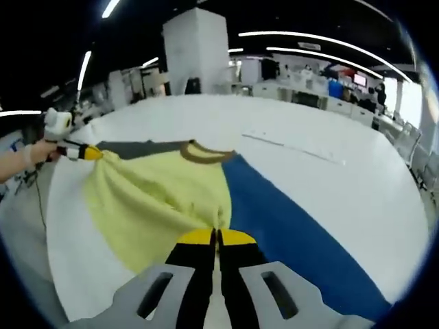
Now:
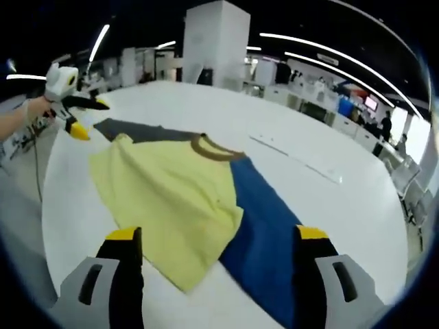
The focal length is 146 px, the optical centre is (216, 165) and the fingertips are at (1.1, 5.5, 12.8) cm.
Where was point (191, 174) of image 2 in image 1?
[181, 182]
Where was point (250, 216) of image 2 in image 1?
[246, 215]
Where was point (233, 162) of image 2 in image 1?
[225, 162]
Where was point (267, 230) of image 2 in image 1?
[265, 226]
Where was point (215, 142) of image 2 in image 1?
[204, 146]
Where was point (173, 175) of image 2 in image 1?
[165, 185]
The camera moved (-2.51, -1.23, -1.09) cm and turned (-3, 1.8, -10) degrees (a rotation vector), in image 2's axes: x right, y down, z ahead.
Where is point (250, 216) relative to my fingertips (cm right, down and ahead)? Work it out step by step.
In image 1: (246, 215)
Lens distortion: small
Without the rotation = (246, 215) rotated by (3, -1.8, 10) degrees = (233, 210)
Shift in x = 233 - 250 = -17 px
Pixels from centre = 233 - 216 = 17 px
Depth = (focal length × move right - pixels from centre × move ahead) / shift = (146 × (-2.51) - 17 × (-1.09)) / (-17) = (-366.46 - (-18.53)) / (-17) = -347.93 / (-17) = 20.5 cm
Right of the camera ≈ 5.0 cm
Down from the camera ≈ 7.8 cm
Offset = (right, down, depth) - fingertips = (5.0, 7.8, 20.5) - (1.1, 5.5, 12.8) = (3.9, 2.3, 7.7) cm
Would the fingertips close on that exact spot? no
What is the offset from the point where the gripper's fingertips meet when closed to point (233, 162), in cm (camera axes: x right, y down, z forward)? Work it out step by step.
In image 1: (225, 162)
Lens distortion: small
Without the rotation = (225, 162) rotated by (3, -1.8, 10) degrees = (221, 156)
Shift in x = 221 - 233 = -12 px
Pixels from centre = 221 - 216 = 5 px
Depth = (focal length × move right - pixels from centre × move ahead) / shift = (146 × (-2.51) - 5 × (-1.09)) / (-12) = (-366.46 - (-5.45)) / (-12) = -361.01 / (-12) = 30.1 cm
Right of the camera = (x - centre x) × depth / focal length = (233 - 216) × 30.1 / 146 = 3.5 cm
Down from the camera = (y - centre y) × depth / focal length = (162 - 165) × 30.1 / 146 = -0.6 cm
Offset = (right, down, depth) - fingertips = (3.5, -0.6, 30.1) - (1.1, 5.5, 12.8) = (2.4, -6.1, 17.3) cm
Would the fingertips close on that exact spot? no
